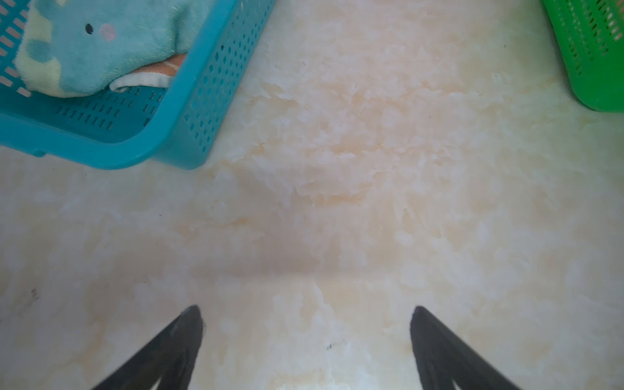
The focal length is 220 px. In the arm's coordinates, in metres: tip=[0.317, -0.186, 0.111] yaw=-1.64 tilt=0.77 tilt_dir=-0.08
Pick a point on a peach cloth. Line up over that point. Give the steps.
Peach cloth: pixel (162, 69)
Where the gripper would land: (300, 293)
Offset right in the picture: about -0.148 m
Offset up in the picture: about 0.207 m
Picture right, in the arm's axes = (cos(yaw), sin(yaw)) = (cos(-1.64), sin(-1.64)) = (-0.069, -0.998)
Picture up, in the arm's axes = (-sin(yaw), cos(yaw)) = (0.998, -0.069)
Move = offset right * picture right + offset up * picture up = -0.148 * (-0.069, -0.998) + 0.207 * (0.998, -0.069) = (0.217, 0.133) m
Goal = tip + move = (0.317, -0.186) + (0.217, 0.133) = (0.534, -0.053) m
Distance to move = sqrt(0.217^2 + 0.133^2) = 0.255 m
Lined up already (within 0.02 m)? 0.255 >= 0.02, so no
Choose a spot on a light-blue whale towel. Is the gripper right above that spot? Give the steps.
Light-blue whale towel: pixel (101, 50)
Where the gripper would land: (300, 293)
Offset right in the picture: about -0.196 m
Offset up in the picture: about 0.210 m
Picture right, in the arm's axes = (cos(yaw), sin(yaw)) = (cos(-1.64), sin(-1.64)) = (-0.069, -0.998)
Picture up, in the arm's axes = (-sin(yaw), cos(yaw)) = (0.998, -0.069)
Move = offset right * picture right + offset up * picture up = -0.196 * (-0.069, -0.998) + 0.210 * (0.998, -0.069) = (0.223, 0.181) m
Goal = tip + move = (0.317, -0.186) + (0.223, 0.181) = (0.540, -0.005) m
Distance to move = sqrt(0.223^2 + 0.181^2) = 0.287 m
Lined up (within 0.02 m)? 0.287 >= 0.02, so no
